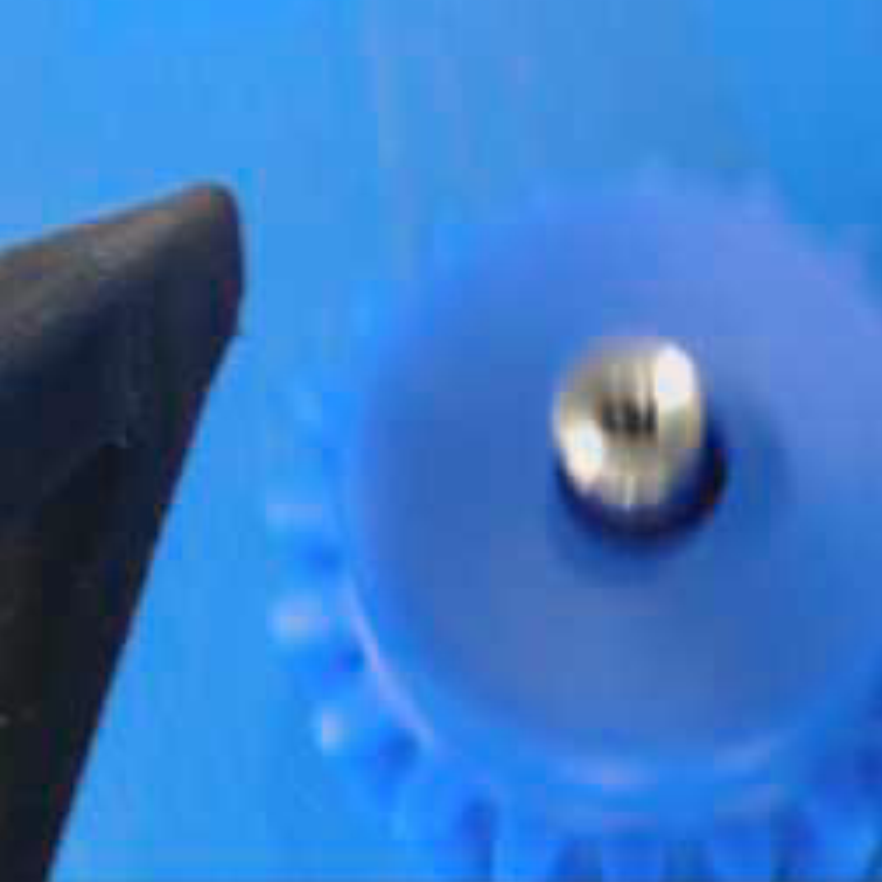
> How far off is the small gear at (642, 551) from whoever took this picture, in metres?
Depth: 0.176 m.
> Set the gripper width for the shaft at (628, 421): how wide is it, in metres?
Maybe 0.012 m.
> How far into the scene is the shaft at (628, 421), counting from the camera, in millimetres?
Looks like 177 mm.
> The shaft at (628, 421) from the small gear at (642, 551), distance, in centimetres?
Around 1.0 cm, point to point.
